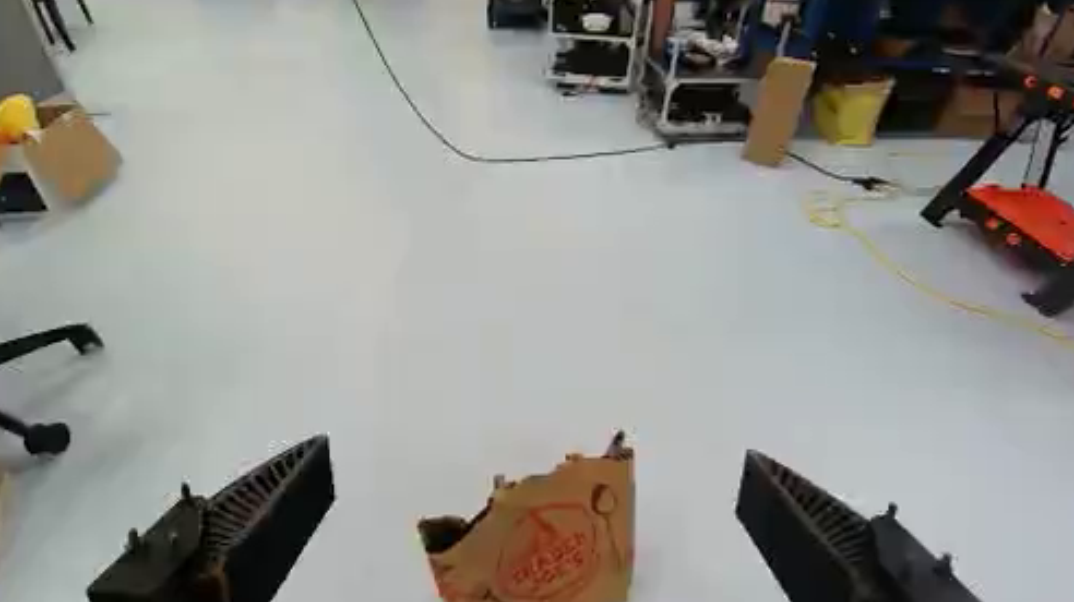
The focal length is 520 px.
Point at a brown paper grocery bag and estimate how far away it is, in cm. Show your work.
Location: (544, 561)
Edge pixels: (442, 597), (634, 513)
Apparent size = sqrt((634 - 442)^2 + (597 - 513)^2) = 210 px
True size ≈ 33.6 cm
Distance from the camera = focal length * true size / apparent size = 520 * 33.6 / 210 = 83.2 cm
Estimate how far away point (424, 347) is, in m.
1.486
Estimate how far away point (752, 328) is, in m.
1.588
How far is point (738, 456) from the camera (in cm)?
122.0
